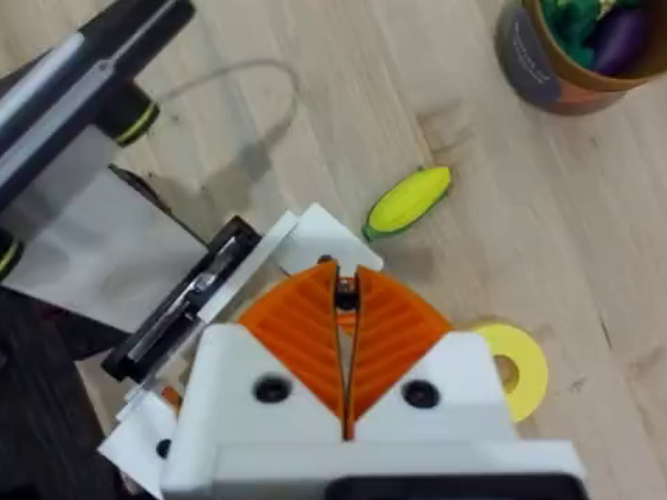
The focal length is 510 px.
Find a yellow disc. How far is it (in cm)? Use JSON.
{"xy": [516, 350], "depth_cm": 44.7}
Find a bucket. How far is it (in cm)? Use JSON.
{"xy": [553, 83], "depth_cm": 40.7}
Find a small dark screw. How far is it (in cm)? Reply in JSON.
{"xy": [273, 386], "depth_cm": 13.0}
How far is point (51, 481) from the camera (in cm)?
126.0
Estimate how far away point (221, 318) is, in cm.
26.9
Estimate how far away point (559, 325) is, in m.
0.47
